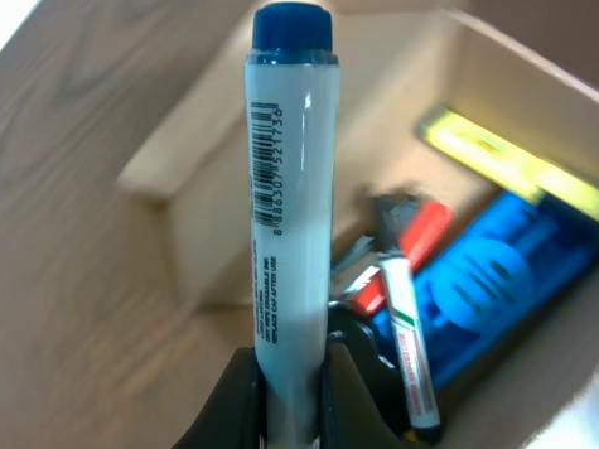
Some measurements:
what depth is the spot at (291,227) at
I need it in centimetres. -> 6.8 cm
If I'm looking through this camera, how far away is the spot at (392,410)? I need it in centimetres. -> 23.1 cm
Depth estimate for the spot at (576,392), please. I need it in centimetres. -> 15.3 cm
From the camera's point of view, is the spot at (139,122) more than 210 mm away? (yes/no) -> Yes
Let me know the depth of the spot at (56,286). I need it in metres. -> 0.334 m
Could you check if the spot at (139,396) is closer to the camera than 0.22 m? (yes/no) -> No
